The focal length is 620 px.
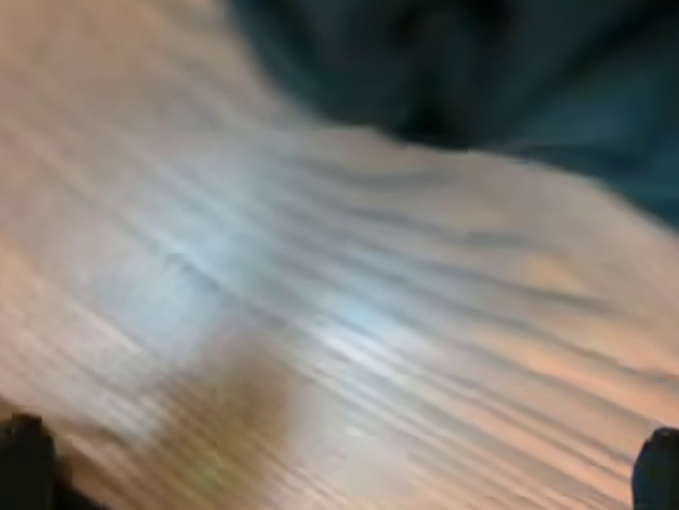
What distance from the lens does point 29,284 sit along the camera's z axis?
22.2cm

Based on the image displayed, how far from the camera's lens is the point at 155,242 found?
0.205 metres

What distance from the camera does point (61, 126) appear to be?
0.636 ft

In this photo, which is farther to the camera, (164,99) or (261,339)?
(261,339)

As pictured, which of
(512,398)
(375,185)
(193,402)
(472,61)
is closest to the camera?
(472,61)

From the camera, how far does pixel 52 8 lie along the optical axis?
17.8cm

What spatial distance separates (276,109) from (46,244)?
3.85 inches

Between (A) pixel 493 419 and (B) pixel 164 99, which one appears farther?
(A) pixel 493 419

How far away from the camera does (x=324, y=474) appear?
23.5 centimetres

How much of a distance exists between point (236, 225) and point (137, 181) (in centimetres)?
3.5

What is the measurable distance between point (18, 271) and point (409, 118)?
14.9 centimetres

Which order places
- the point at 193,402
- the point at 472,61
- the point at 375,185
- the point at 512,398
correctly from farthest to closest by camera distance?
the point at 193,402, the point at 512,398, the point at 375,185, the point at 472,61

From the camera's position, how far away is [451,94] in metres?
0.163

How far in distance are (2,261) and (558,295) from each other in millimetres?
189

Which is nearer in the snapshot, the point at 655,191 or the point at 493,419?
the point at 655,191

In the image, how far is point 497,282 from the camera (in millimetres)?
189

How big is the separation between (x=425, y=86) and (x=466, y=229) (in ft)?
0.147

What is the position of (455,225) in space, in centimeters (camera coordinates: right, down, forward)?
(3.5, -0.9, 18.3)

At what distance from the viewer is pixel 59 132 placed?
0.195 m

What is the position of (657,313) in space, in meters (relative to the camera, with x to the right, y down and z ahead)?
(0.095, 0.017, 0.183)

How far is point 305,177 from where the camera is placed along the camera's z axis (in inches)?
7.32

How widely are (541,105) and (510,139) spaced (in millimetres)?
12

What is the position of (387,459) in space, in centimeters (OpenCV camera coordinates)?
(1.7, 7.4, 22.6)
